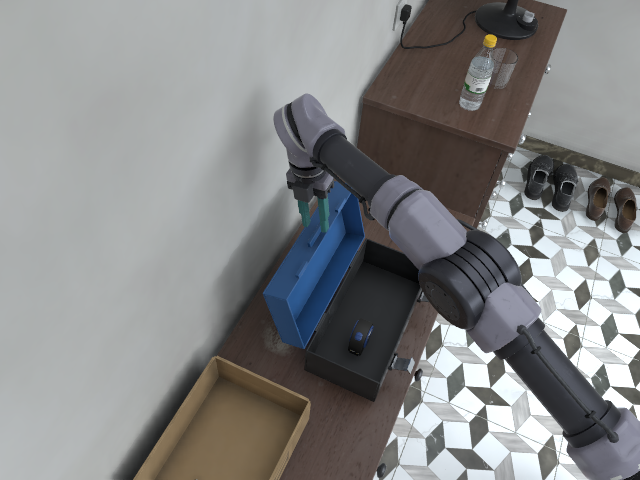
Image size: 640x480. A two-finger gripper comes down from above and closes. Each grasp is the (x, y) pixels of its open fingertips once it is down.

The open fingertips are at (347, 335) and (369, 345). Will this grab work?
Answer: Yes

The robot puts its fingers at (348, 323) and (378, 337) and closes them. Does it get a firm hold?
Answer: Yes

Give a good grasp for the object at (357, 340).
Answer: [[348, 330], [372, 341]]

